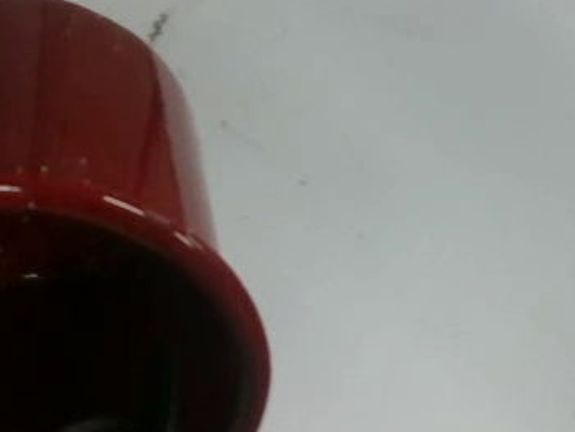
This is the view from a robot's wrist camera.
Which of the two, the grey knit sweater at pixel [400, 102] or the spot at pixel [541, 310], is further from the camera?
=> Not in view.
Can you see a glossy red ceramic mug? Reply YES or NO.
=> YES.
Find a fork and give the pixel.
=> Fork not visible.
